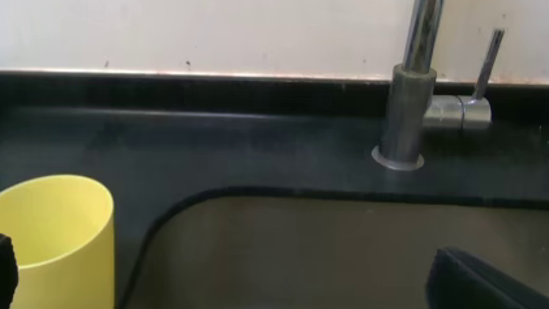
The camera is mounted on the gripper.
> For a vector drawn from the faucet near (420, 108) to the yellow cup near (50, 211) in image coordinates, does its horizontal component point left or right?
left
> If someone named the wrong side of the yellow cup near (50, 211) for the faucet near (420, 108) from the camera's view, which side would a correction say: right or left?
right
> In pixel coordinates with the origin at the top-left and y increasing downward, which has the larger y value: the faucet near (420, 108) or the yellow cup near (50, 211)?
the yellow cup
